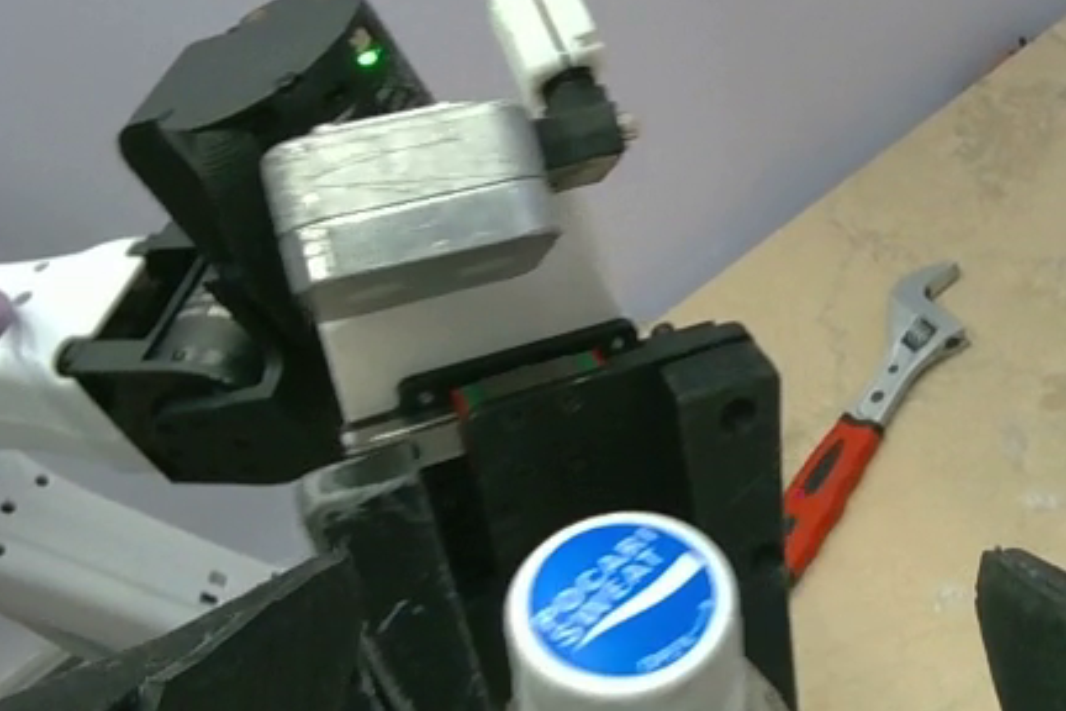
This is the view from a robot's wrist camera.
Input: How far apart are the blue cap at column 625, row 583 and the wrench at column 924, row 324 in real space, point to point?
1) 91 cm
2) 55 cm
3) 149 cm
Output: 2
Input: Can you tell whether the blue cap at column 625, row 583 is broader than 5 cm?
1) Yes
2) No
Output: 2
Input: Tell me: the wrench or the blue cap at column 625, row 583, which is nearer the camera?
1) the wrench
2) the blue cap
Output: 2
